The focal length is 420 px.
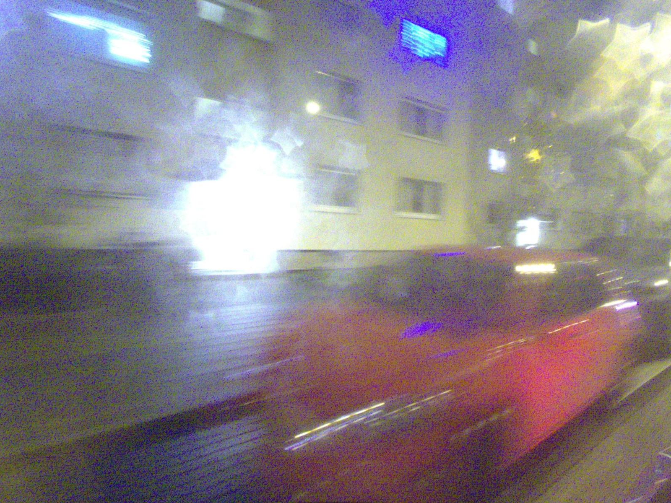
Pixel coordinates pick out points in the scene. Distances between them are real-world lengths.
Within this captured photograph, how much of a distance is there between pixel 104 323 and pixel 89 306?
946mm

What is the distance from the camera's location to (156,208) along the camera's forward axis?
991cm

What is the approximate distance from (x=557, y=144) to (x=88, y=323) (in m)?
27.3

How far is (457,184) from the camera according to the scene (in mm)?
16338

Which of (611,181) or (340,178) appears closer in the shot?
(340,178)

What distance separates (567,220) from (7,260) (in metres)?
29.1

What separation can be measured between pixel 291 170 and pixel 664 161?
133 ft

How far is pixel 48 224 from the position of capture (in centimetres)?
749

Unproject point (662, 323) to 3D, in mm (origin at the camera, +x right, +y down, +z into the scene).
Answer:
(4316, 910, 5477)

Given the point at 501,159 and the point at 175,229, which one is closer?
the point at 175,229

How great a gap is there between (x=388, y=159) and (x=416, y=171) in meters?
1.43

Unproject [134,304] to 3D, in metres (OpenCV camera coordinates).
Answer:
(-3.51, 0.89, 7.32)

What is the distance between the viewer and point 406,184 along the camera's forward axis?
15.0 metres

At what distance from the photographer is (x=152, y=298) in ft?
25.7

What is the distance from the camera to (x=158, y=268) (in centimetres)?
866

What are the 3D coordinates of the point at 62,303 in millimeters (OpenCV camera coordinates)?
(-4015, 733, 6159)

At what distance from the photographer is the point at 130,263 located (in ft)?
25.6

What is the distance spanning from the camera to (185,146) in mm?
10204

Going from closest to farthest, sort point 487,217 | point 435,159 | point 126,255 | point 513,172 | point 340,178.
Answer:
1. point 126,255
2. point 340,178
3. point 435,159
4. point 487,217
5. point 513,172

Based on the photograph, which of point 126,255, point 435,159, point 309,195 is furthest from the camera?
point 435,159

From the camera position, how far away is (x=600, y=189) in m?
29.7

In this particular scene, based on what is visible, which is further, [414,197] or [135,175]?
[414,197]

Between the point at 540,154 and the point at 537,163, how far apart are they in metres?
0.51
